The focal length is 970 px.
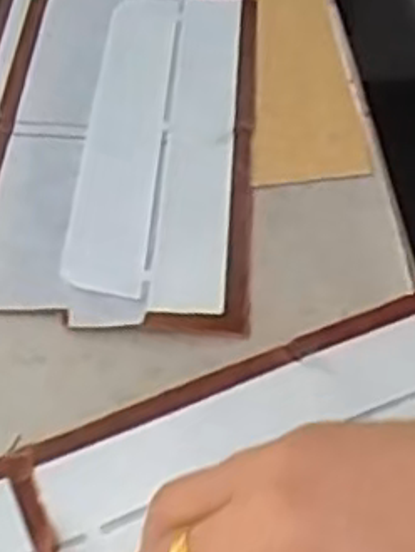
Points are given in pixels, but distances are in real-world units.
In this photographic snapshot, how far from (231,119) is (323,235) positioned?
3.41 inches

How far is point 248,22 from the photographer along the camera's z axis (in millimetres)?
540

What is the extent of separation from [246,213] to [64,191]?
0.09 metres

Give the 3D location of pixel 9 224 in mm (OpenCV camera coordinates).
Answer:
(-89, -23, 433)

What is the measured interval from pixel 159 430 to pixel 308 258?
10.6cm

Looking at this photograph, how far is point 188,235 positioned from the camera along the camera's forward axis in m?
0.43

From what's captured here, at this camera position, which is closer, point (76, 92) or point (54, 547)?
point (54, 547)

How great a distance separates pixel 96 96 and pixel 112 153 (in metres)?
0.04

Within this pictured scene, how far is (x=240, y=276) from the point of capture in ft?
1.35

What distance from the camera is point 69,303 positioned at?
405 mm

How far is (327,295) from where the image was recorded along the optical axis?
40.0 centimetres

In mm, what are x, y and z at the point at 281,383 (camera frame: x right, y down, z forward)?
(28, 41, 371)

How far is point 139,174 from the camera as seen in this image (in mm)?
456

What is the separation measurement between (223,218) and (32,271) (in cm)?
8.7

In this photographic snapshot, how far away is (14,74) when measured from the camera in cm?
50.2

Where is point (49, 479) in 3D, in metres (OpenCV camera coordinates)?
(-0.057, 0.073, 0.348)

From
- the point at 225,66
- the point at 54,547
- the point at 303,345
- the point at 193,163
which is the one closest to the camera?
the point at 54,547

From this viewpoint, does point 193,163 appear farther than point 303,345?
Yes

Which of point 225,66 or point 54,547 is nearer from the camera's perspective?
point 54,547

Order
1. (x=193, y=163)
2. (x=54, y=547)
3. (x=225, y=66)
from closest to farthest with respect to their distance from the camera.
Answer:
(x=54, y=547) < (x=193, y=163) < (x=225, y=66)

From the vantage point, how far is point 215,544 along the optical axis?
27.3 cm

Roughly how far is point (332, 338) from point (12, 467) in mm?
131

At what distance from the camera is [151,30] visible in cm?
52.5
